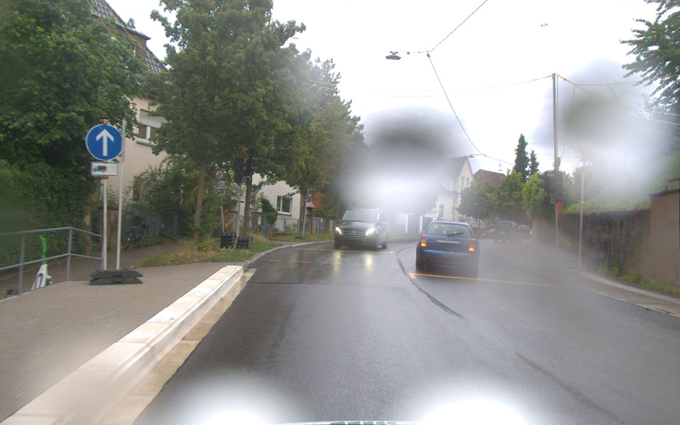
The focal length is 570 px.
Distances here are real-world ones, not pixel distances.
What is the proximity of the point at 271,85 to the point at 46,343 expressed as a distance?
10.4 m

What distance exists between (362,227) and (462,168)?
5129 cm

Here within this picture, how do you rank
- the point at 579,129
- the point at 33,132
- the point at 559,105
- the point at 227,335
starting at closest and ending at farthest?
the point at 227,335
the point at 33,132
the point at 559,105
the point at 579,129

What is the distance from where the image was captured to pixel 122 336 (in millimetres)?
5777

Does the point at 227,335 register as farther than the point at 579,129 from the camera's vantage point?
No

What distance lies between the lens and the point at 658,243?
1548 centimetres

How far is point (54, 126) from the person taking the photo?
14816mm

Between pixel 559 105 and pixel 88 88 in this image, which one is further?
pixel 559 105

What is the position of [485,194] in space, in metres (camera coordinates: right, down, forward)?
(16.13, -1.56, 65.73)

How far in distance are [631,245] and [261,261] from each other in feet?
35.9

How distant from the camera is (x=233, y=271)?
38.9 feet

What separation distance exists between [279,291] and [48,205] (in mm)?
7840

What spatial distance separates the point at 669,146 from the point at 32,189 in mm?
23361

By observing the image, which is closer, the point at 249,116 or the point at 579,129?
the point at 249,116

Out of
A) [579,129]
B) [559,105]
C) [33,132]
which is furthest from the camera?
[579,129]

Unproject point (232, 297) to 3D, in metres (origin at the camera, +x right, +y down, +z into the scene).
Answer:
(-1.94, 1.44, 9.79)

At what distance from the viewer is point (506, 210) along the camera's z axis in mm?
70837

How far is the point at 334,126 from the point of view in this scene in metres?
33.5

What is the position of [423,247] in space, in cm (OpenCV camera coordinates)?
(206, 95, 1515)

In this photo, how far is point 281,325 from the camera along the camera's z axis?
296 inches

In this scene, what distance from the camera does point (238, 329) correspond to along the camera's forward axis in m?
7.19

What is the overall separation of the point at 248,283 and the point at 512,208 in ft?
207

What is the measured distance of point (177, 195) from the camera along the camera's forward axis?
25.8 meters
